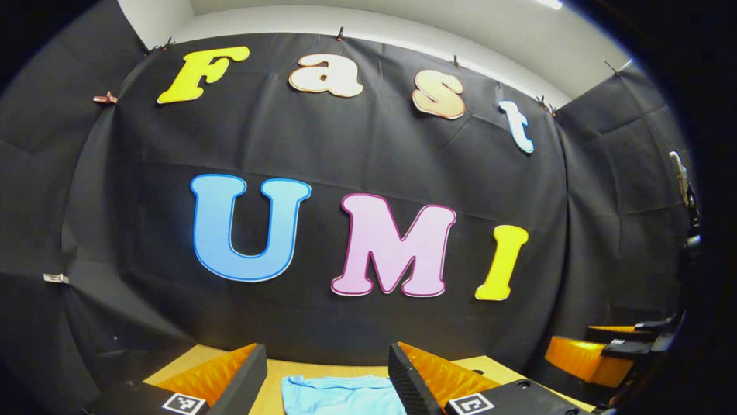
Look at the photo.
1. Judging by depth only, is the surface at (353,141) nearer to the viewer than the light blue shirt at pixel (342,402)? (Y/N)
N
